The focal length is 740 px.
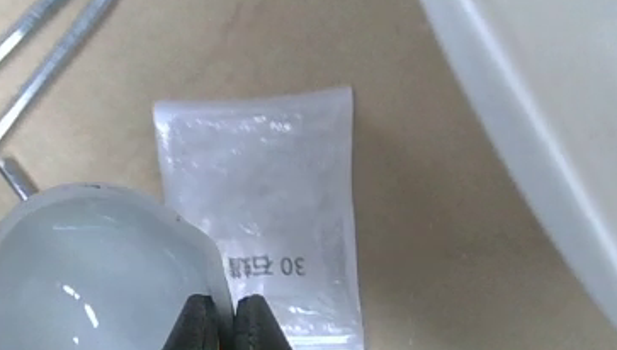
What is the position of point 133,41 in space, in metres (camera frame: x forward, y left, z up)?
(0.220, 0.053, 0.040)

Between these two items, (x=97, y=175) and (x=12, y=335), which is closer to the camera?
(x=12, y=335)

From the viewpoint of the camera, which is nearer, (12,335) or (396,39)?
(12,335)

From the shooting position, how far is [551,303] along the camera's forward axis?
23.4 cm

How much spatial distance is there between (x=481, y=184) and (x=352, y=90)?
48 mm

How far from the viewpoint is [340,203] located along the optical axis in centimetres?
22.6

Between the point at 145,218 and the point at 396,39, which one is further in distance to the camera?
the point at 396,39

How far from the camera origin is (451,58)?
0.223 metres

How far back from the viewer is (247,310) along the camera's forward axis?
0.130m

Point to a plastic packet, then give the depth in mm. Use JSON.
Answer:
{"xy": [267, 206], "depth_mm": 225}

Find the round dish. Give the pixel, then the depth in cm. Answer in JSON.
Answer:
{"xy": [70, 299], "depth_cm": 15.6}

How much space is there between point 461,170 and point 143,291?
0.111 meters

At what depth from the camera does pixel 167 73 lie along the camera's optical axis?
22.1 centimetres

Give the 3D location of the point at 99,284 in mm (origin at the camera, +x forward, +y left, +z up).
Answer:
(157, 46, -24)

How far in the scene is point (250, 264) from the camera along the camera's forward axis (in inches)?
8.91

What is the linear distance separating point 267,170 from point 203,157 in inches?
0.79

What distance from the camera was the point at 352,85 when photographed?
0.733 feet

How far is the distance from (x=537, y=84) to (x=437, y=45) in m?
0.031

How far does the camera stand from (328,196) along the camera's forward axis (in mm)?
225
